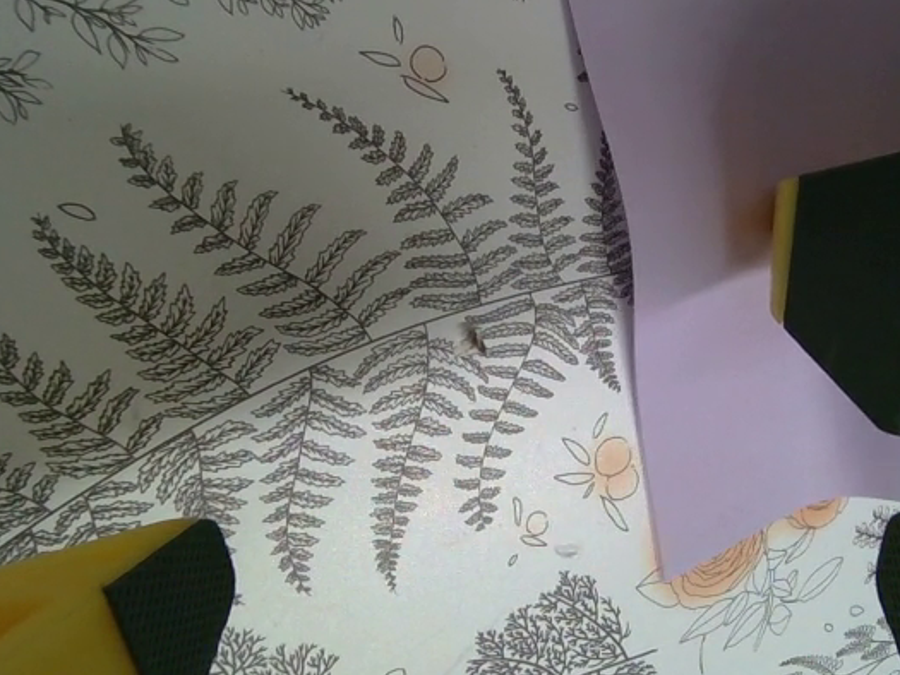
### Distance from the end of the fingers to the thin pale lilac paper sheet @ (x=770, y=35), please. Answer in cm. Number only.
14.5

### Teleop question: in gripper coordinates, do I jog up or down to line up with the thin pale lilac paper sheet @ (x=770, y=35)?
up

